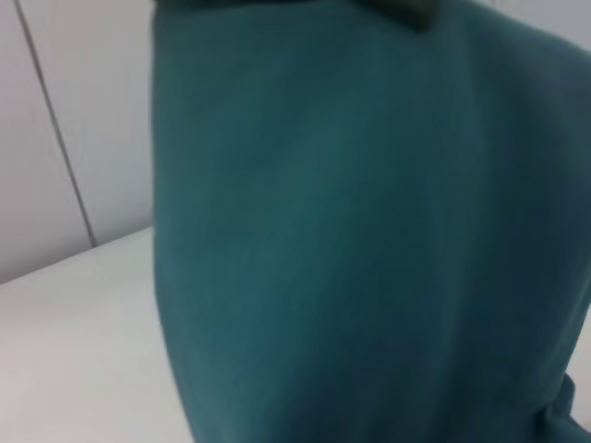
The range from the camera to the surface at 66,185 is 594 mm.
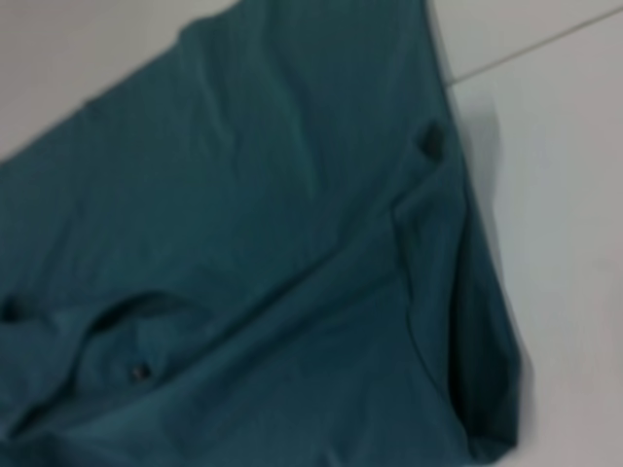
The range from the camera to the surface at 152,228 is 449 mm.
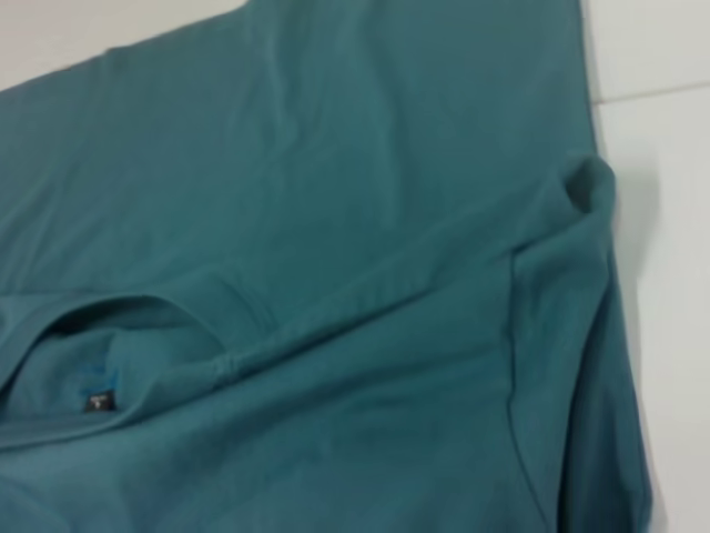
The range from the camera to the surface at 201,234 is 380 mm.
